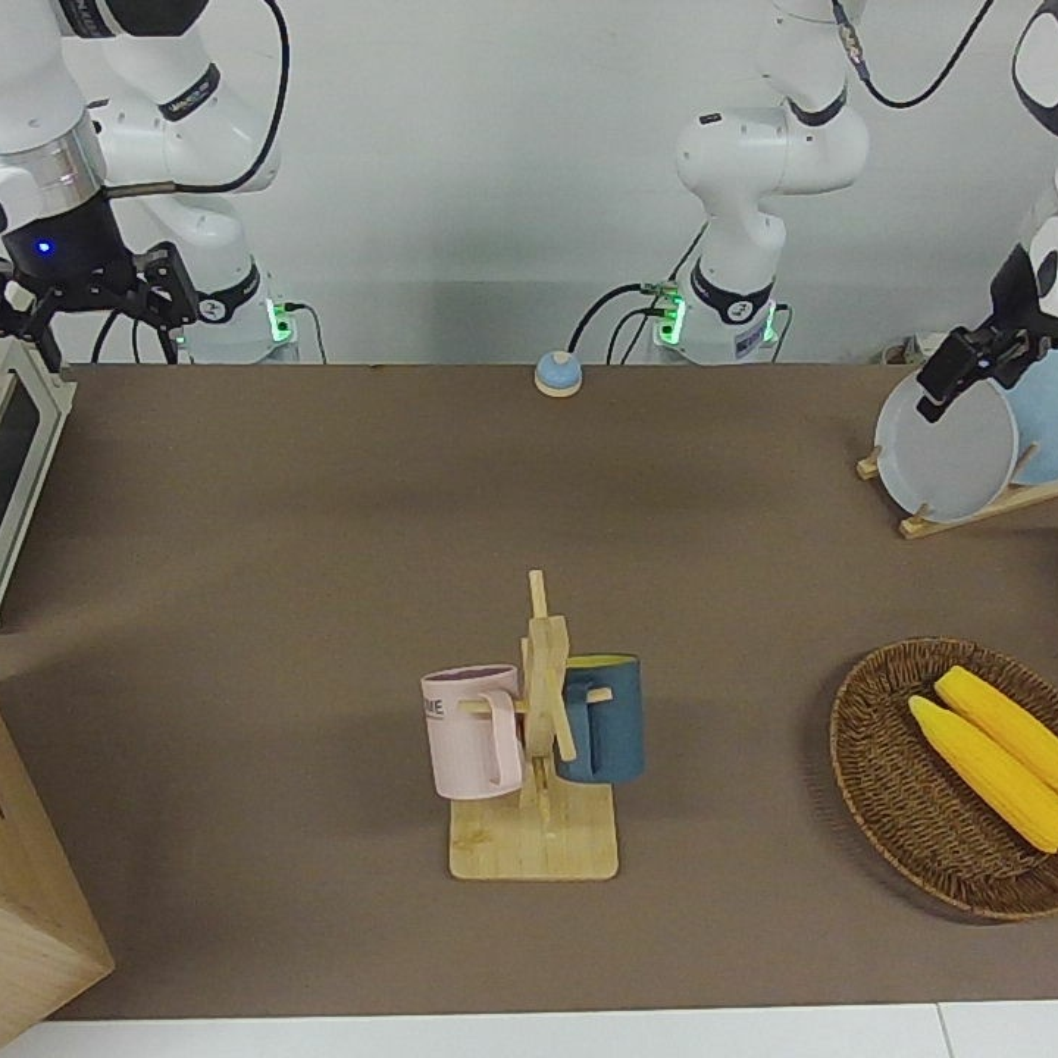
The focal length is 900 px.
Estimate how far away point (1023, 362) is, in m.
0.786
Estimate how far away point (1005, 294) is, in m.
0.687
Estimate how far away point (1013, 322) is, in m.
0.692
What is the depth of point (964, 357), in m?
0.704
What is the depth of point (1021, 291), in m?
0.674
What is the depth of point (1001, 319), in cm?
69.8
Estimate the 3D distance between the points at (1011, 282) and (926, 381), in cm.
9.6
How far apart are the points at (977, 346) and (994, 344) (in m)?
0.024
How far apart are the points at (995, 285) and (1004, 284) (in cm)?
1.1
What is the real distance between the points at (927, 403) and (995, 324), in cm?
8.8
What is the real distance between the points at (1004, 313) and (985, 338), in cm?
2.2
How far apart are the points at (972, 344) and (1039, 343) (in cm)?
7.5
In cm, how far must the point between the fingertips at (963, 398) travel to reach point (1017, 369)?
5.0
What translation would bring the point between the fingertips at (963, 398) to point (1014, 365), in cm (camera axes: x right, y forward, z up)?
4.0, -1.0, 2.8
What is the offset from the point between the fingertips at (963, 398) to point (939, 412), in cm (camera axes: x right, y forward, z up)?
-3.8, -3.3, -1.6
